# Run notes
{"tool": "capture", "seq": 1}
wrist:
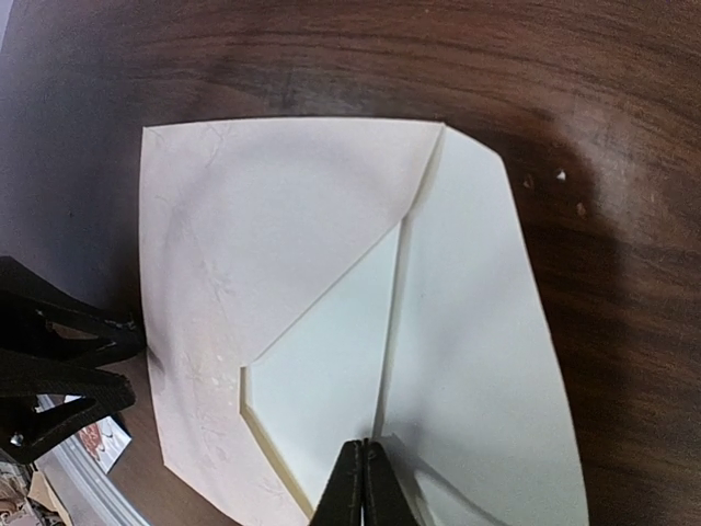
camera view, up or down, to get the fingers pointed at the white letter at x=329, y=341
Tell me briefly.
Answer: Direction: up.
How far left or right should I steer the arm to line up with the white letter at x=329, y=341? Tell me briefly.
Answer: It's 0.8 cm to the left.
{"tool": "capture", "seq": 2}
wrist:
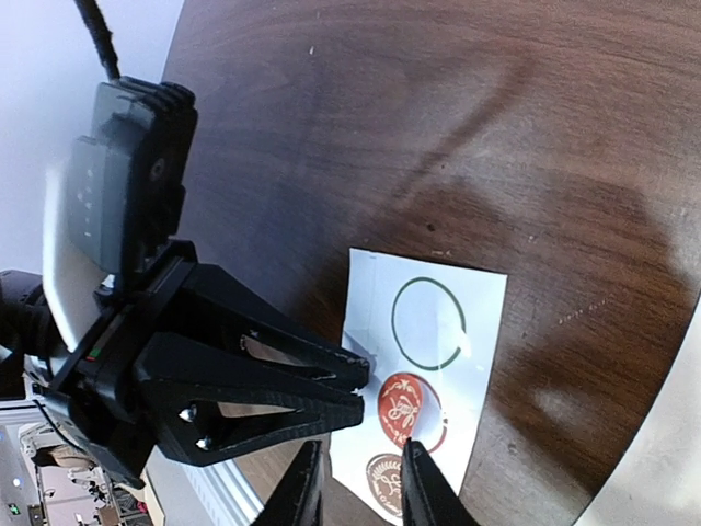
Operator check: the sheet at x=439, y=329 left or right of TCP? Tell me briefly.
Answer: right
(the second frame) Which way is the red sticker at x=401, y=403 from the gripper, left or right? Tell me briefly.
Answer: Right, I think.
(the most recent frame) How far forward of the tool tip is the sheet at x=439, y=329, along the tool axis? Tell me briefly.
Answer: Close to 4.1 cm.
